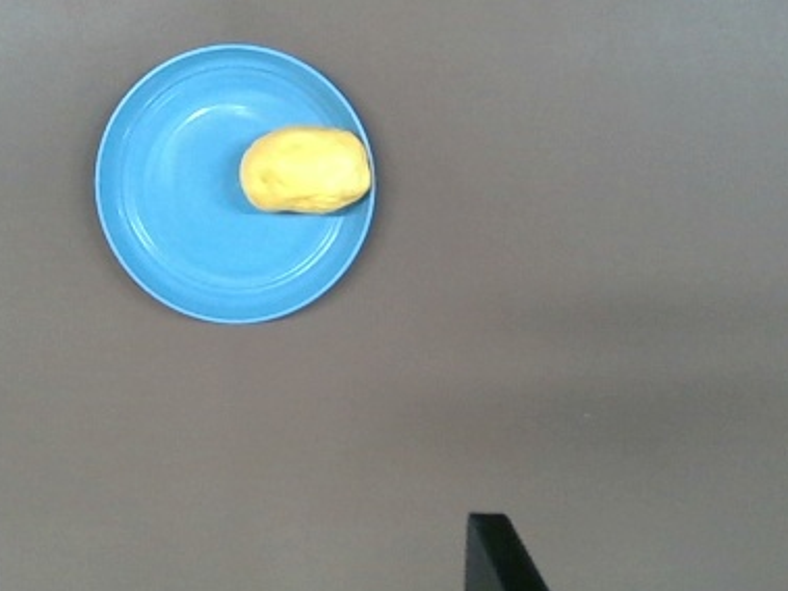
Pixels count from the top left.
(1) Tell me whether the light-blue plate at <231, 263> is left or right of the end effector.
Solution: Left
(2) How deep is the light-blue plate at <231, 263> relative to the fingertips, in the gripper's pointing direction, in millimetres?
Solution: 437 millimetres
